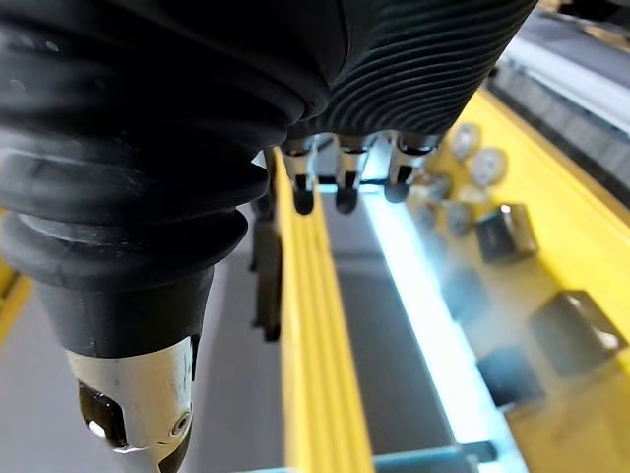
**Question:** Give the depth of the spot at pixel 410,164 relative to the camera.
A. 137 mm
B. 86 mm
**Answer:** A

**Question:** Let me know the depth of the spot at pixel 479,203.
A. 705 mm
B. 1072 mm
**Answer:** A

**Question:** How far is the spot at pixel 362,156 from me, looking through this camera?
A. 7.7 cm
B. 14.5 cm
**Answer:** B

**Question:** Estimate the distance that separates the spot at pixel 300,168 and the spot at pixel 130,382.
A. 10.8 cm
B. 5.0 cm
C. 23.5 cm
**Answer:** A

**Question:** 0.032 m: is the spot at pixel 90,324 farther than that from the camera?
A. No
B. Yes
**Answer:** B

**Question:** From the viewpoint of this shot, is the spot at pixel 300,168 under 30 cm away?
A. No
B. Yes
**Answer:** B

